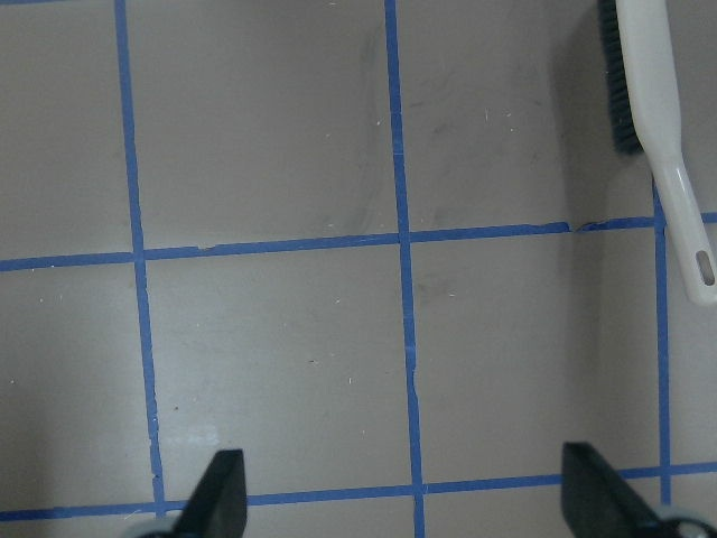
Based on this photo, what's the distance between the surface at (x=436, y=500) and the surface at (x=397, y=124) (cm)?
35.3
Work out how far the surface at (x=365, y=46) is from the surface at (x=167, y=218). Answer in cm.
23.8
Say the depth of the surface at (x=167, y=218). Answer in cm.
47.6
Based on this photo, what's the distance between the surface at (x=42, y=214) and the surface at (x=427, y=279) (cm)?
35.7
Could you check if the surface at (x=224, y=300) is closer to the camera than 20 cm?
No
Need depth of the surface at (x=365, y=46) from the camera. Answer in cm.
47.1
